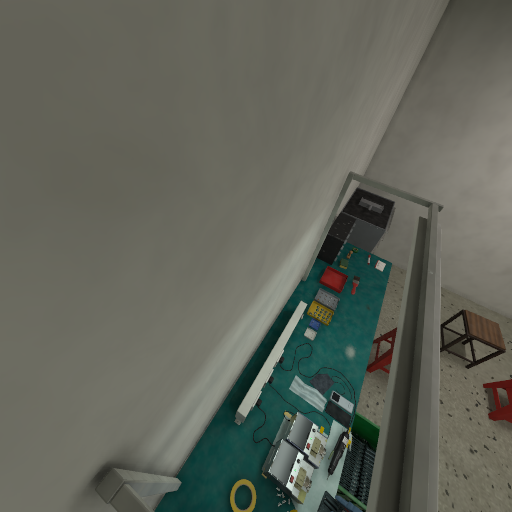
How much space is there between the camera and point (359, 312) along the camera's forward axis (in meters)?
1.795

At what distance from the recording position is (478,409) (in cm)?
213.6

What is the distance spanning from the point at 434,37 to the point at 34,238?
313.9 centimetres

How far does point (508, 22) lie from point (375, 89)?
2.086 m

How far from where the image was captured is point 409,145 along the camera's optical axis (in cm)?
251.5

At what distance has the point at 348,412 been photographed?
129.9 cm

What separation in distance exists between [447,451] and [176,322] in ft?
8.851

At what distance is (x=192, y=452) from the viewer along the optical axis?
3.611ft

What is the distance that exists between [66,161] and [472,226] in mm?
3581

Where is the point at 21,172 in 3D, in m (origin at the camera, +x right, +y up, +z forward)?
(-0.123, 0.044, 0.122)

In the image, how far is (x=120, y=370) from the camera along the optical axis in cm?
28.6

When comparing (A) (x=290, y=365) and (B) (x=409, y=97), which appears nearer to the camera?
(A) (x=290, y=365)

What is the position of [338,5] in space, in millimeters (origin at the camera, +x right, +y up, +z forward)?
(118, 357, 331)

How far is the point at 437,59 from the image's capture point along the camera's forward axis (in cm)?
207.1

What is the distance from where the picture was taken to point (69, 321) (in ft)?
0.623

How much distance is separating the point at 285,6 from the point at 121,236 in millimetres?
281

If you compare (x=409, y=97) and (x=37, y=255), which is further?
(x=409, y=97)

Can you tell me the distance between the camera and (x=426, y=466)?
416 mm

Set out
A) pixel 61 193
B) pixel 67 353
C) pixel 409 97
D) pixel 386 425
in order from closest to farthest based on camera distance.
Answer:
pixel 61 193
pixel 67 353
pixel 386 425
pixel 409 97

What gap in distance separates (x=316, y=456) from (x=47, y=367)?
130.8 cm

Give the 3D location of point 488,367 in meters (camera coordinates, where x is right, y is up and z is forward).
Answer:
(2.448, -1.174, 2.445)

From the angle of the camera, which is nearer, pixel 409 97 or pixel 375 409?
pixel 375 409

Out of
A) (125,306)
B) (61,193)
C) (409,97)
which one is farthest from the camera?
(409,97)
